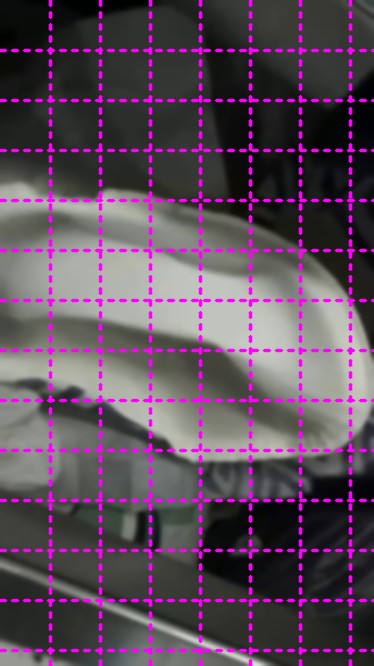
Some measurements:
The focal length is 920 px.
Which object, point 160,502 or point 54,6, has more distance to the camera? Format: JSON {"answer": "point 54,6"}
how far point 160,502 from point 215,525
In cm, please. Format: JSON {"answer_cm": 6.0}
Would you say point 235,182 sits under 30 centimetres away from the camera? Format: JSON {"answer": false}
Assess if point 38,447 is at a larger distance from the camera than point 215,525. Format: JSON {"answer": false}
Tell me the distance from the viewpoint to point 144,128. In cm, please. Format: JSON {"answer_cm": 40.0}
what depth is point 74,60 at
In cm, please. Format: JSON {"answer_cm": 40.6}
